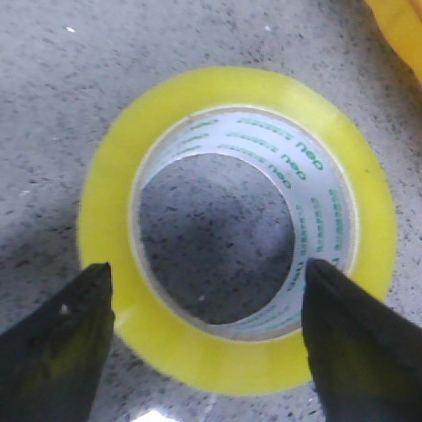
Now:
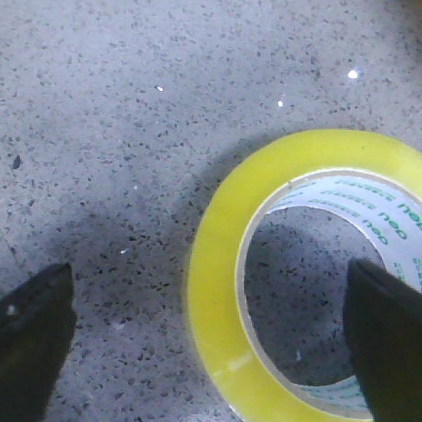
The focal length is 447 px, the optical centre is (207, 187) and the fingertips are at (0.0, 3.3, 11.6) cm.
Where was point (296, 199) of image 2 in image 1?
[203, 143]
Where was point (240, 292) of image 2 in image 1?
[134, 222]
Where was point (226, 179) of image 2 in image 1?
[125, 111]
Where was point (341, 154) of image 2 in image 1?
[241, 90]
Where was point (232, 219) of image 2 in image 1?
[131, 151]
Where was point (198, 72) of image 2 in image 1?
[112, 15]
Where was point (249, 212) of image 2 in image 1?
[147, 144]
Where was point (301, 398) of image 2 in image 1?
[205, 331]
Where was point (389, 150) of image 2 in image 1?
[287, 89]
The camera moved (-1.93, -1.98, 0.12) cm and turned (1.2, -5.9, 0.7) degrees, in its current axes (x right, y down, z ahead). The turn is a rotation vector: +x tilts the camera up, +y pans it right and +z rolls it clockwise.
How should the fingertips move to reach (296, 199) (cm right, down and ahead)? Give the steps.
Match in image 1: (203, 143)
Lens distortion: small
Corrected for the turn = (203, 143) rotated by (-1.2, 5.9, -0.7) degrees = (249, 152)
Parallax in x = 249 − 296 = -47 px
Pixels from centre = 249 − 207 = 42 px
Depth = (focal length × move right − pixels from centre × move ahead) / parallax = (447 × (-1.93) − 42 × 0.12) / (-47) = (-862.71 − 5.04) / (-47) = -867.75 / (-47) = 18.5 cm
Right of the camera = (x − centre x) × depth / focal length = (296 − 207) × 18.5 / 447 = 3.7 cm
Down from the camera = (y − centre y) × depth / focal length = (199 − 187) × 18.5 / 447 = 0.5 cm
From the fingertips = (right, down, depth) − fingertips = (3.7, 0.5, 18.5) − (0.0, 3.3, 11.6) = (3.7, -2.8, 6.9) cm
Between the fingers? no
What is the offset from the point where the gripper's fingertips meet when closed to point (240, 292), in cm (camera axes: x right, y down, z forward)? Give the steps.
Match in image 1: (134, 222)
Lens distortion: small
Corrected for the turn = (134, 222) rotated by (-1.2, 5.9, -0.7) degrees = (181, 232)
Parallax in y = 232 − 292 = -60 px
Pixels from centre = 232 − 187 = 45 px
Depth = (focal length × move down − pixels from centre × move ahead) / parallax = (447 × (-1.98) − 45 × 0.12) / (-60) = (-885.06 − 5.4) / (-60) = -890.46 / (-60) = 14.8 cm
Right of the camera = (x − centre x) × depth / focal length = (240 − 207) × 14.8 / 447 = 1.1 cm
Down from the camera = (y − centre y) × depth / focal length = (292 − 187) × 14.8 / 447 = 3.5 cm
From the fingertips = (right, down, depth) − fingertips = (1.1, 3.5, 14.8) − (0.0, 3.3, 11.6) = (1.1, 0.2, 3.2) cm
Between the fingers? no
